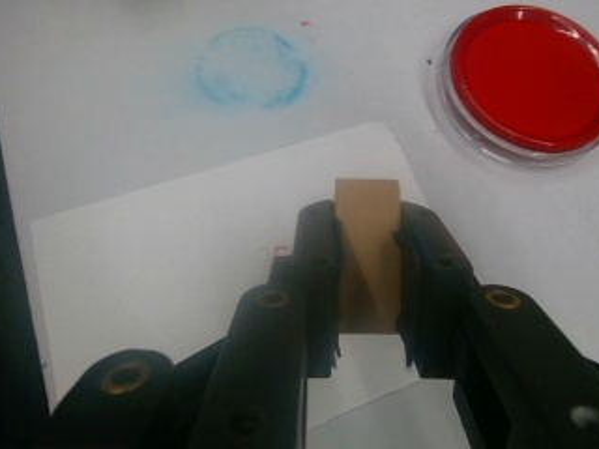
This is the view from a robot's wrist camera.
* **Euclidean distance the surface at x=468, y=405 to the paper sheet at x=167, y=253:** 12 centimetres.
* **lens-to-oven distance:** Oven not visible.
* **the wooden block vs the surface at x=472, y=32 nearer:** The wooden block.
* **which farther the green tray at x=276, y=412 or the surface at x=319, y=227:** Not in the image.
